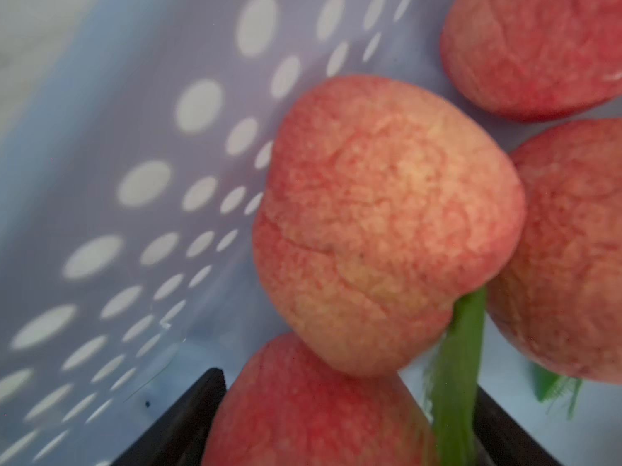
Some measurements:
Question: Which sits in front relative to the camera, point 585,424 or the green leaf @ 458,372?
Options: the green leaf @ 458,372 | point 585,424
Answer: the green leaf @ 458,372

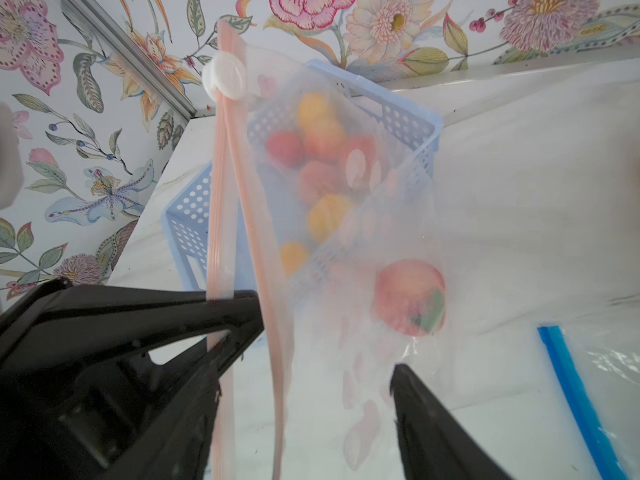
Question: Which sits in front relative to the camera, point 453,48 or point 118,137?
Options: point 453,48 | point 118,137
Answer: point 453,48

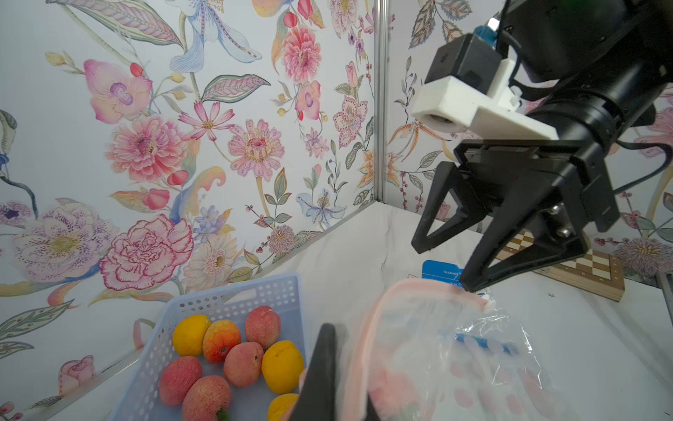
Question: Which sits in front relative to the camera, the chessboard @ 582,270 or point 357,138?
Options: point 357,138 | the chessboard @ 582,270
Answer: the chessboard @ 582,270

